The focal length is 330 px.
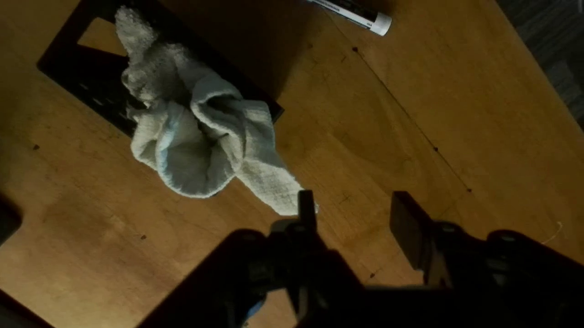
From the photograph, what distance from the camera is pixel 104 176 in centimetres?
35.2

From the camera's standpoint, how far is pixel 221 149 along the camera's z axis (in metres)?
0.23

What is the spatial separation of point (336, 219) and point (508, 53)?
262 millimetres

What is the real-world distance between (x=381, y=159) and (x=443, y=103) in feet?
0.30

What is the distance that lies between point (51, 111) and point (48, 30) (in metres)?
0.08

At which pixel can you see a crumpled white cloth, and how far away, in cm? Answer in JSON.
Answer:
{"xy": [196, 150], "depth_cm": 23.0}

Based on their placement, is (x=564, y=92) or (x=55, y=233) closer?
(x=55, y=233)

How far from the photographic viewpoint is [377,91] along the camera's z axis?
0.36m

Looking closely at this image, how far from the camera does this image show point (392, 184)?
1.264 feet

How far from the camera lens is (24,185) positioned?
34.6 cm

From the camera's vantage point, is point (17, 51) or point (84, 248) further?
point (84, 248)

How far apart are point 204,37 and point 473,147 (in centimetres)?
31.8

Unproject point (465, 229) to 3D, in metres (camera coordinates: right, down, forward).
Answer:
(0.208, 0.077, 0.406)

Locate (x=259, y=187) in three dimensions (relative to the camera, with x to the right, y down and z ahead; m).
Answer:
(-0.021, 0.013, 0.211)

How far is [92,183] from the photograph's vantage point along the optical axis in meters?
0.35

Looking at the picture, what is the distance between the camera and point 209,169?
226 mm

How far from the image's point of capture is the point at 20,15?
312 mm

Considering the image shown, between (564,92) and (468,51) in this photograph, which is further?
(564,92)
